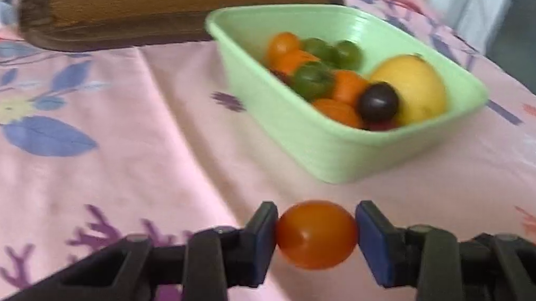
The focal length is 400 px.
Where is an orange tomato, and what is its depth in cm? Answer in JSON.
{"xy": [316, 231], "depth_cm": 13.6}
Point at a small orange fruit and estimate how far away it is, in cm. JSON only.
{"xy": [349, 86], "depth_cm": 26.4}
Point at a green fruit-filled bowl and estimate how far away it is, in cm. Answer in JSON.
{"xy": [337, 152], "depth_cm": 21.2}
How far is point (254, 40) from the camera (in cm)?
31.6
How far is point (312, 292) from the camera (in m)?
0.173
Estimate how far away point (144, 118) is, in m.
0.239
